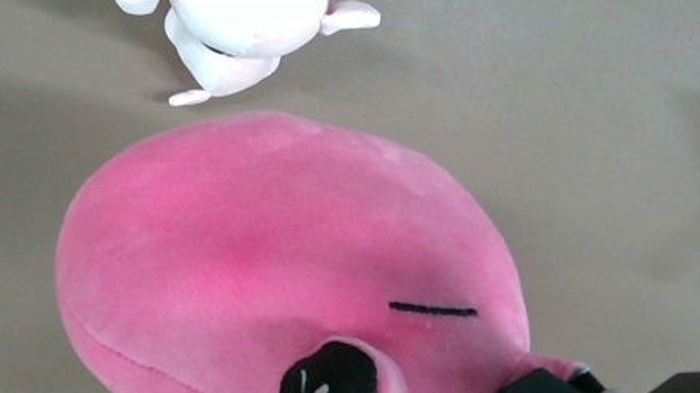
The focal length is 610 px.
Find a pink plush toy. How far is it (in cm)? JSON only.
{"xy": [238, 243], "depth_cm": 19.9}
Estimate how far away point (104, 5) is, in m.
0.48
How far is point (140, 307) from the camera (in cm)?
19.3
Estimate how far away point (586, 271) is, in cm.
76.1
